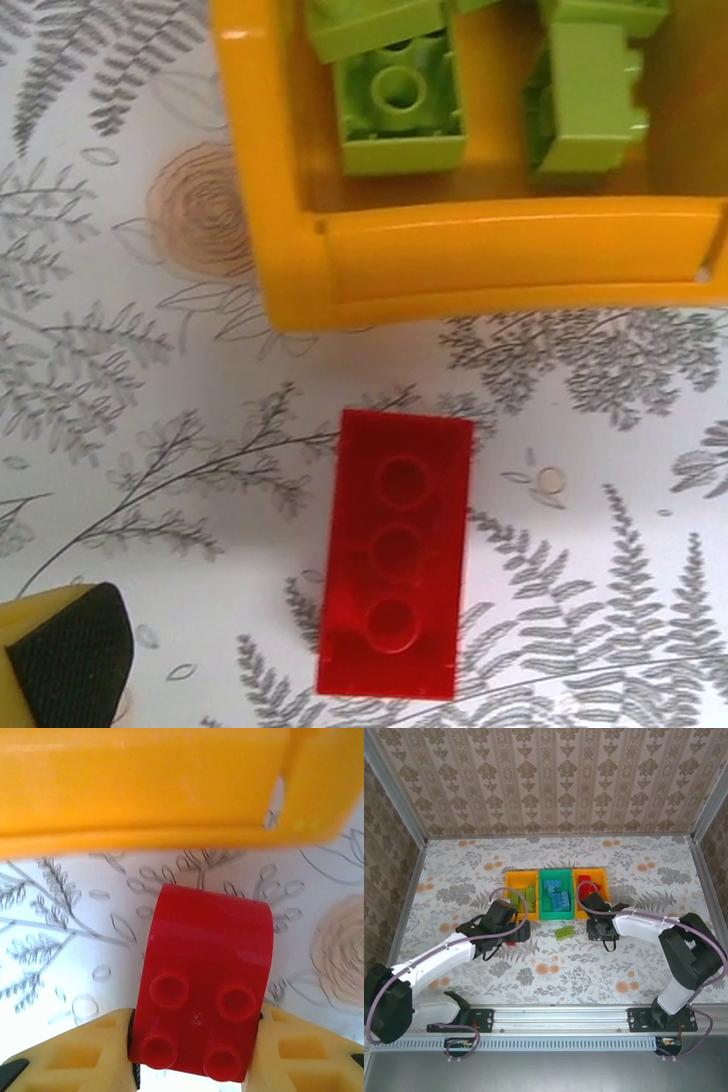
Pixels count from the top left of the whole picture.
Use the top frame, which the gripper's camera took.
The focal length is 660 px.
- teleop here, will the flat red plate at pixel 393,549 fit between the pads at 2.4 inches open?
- Yes
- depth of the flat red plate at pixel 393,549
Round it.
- 6 inches
